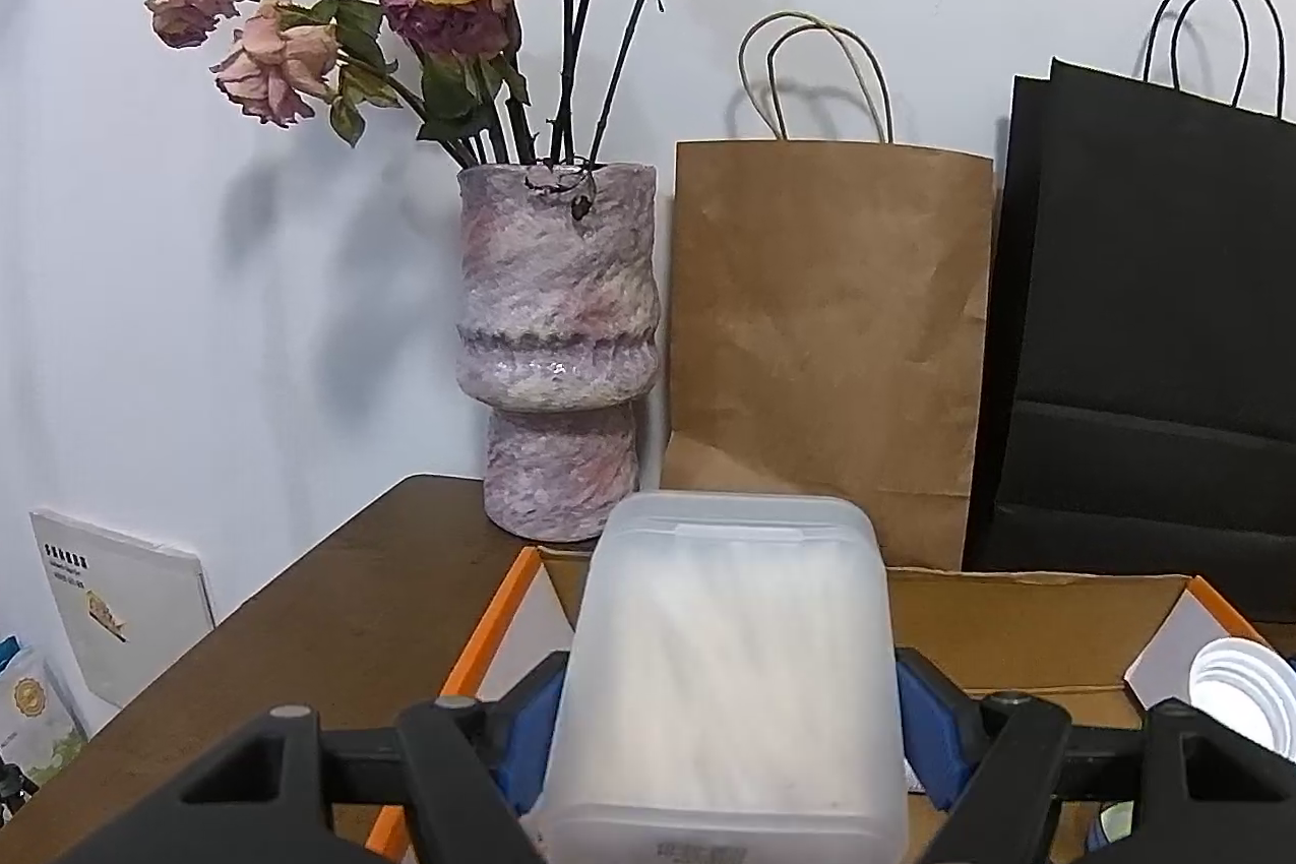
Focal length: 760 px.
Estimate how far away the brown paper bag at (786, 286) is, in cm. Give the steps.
Physical size ≈ 20.6 cm
Edge pixels: (671, 279), (985, 300)
Size in pixels = √((985 − 671)² + (300 − 279)²) = 315 px
Depth = focal length × physical size / size in pixels = 760 × 20.6 / 315 = 49.7 cm
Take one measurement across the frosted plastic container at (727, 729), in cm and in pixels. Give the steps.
Physical size ≈ 5.7 cm
Edge pixels: (563, 691), (895, 682)
Size in pixels = √((895 − 563)² + (691 − 682)²) = 332 px
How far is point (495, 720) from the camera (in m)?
0.106
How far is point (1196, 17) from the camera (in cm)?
40.5
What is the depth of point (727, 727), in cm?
11.5
